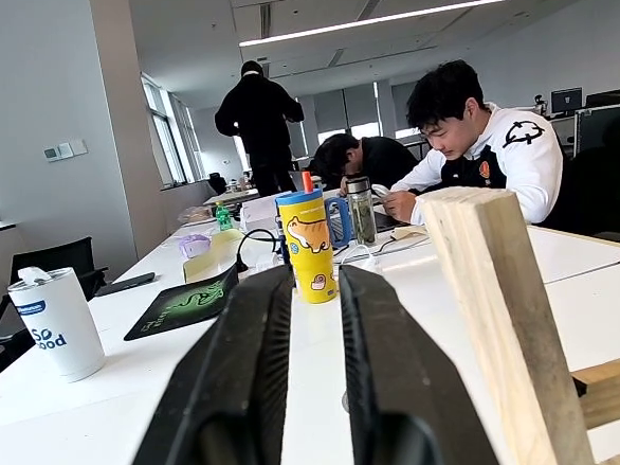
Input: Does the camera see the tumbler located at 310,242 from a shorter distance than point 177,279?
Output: yes
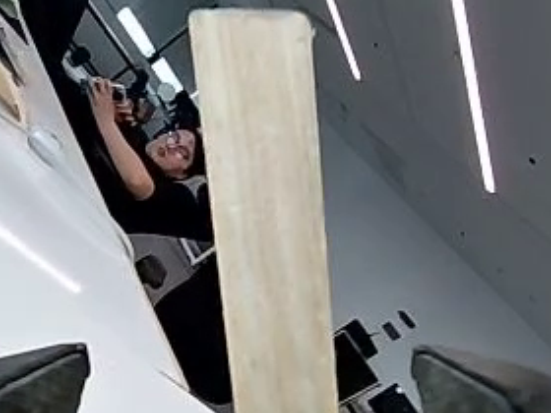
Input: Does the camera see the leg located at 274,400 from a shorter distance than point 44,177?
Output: yes
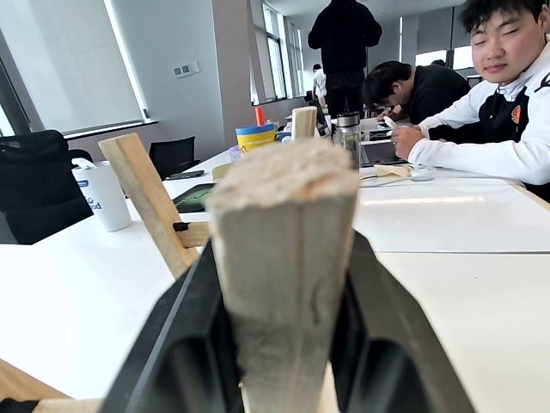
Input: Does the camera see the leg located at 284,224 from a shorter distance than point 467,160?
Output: yes
